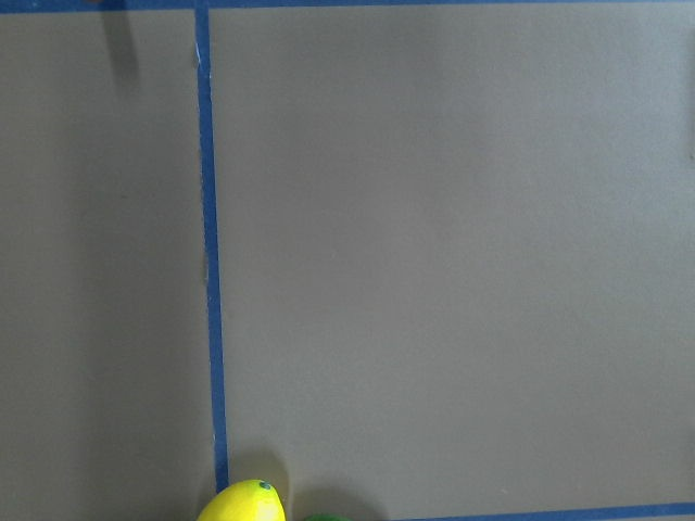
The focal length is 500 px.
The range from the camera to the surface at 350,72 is 36.8 centimeters.
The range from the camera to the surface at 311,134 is 36.9 centimeters.
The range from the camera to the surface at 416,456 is 38.6 centimeters.
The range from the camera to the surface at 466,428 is 38.6 centimeters.
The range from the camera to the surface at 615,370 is 38.8 centimeters.
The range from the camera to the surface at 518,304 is 38.2 centimeters.
